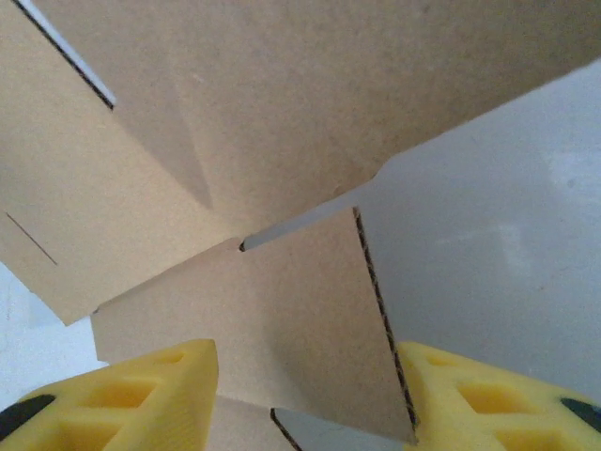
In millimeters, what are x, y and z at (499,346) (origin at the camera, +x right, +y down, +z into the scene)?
(91, 55, 167)

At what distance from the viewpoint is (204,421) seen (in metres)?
0.085

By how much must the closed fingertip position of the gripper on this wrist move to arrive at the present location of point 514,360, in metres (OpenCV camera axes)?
(0.095, 0.027, 0.069)

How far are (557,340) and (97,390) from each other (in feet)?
0.565

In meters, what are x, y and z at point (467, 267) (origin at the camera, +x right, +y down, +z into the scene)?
(0.081, 0.020, 0.176)

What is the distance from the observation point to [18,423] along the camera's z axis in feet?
0.186

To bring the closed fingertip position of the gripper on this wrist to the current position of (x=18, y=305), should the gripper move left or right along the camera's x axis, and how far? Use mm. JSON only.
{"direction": "left", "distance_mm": 353}

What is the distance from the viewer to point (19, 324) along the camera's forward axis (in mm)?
454

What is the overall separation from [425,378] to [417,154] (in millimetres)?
142

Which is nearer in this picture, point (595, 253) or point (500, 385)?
point (500, 385)

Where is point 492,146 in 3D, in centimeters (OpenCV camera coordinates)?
(9.1, -3.7, 17.1)

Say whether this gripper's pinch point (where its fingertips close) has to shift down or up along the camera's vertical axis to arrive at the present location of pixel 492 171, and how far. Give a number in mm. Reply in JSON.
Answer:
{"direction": "up", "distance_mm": 59}

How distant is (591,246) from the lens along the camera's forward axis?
150 mm

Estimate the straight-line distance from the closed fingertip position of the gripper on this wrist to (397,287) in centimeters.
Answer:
11.2

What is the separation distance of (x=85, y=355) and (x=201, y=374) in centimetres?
35.4

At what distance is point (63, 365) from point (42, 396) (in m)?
0.402

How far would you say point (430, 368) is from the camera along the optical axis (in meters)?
0.074

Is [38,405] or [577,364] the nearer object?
[38,405]

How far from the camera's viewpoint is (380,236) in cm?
20.0

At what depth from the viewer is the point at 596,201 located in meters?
0.150

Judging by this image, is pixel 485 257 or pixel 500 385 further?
pixel 485 257

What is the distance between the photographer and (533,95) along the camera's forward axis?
0.534ft

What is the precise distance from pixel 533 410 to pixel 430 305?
0.127 meters

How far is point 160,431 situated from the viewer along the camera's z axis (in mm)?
60

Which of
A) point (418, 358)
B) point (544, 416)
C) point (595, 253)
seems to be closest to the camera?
point (544, 416)

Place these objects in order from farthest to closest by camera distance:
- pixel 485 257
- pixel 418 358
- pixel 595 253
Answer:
pixel 485 257 > pixel 595 253 > pixel 418 358

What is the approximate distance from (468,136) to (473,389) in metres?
0.139
